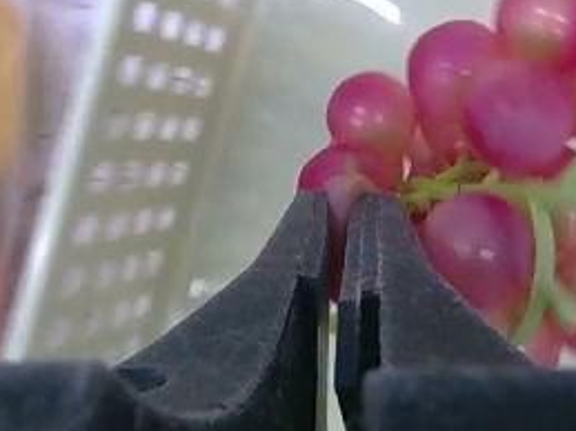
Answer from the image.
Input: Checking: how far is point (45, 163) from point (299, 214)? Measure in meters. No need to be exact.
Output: 0.21m
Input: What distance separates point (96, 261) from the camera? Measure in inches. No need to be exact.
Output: 10in
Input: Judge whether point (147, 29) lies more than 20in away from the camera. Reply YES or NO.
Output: NO
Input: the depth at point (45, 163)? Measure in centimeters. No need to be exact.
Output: 32cm
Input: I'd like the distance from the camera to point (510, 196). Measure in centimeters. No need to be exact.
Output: 15cm
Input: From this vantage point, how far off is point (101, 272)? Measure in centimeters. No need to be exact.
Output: 26cm
